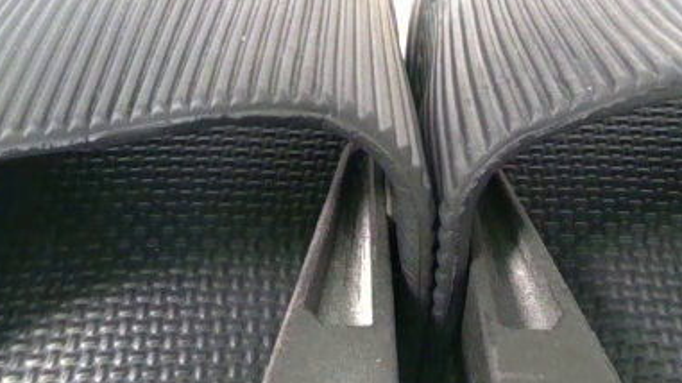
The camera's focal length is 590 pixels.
How far is the spot at pixel <11, 195> from where the picture was taken (cm)? Number only.
10.9

Find the depth of the spot at pixel <283, 247>. Give it in cm. Number only.
10.9

The spot at pixel <663, 246> is how far from the camera (cm)? Number only.
10.7

What is the direct line distance between the spot at pixel <201, 201> and the spot at pixel <111, 199> (cm)? Number only.
1.6

How far back from the lens is the spot at pixel <201, 201> (cm)? Number only.
11.2

Can you tell how far the spot at pixel <151, 228> is from the camera (cm)? Number only.
10.9

What's the range from the camera to the spot at pixel <120, 194> (cm)? Number only.
11.1

What's the z-distance of the spot at pixel <111, 199> from the camera (cm)? Number only.
11.1

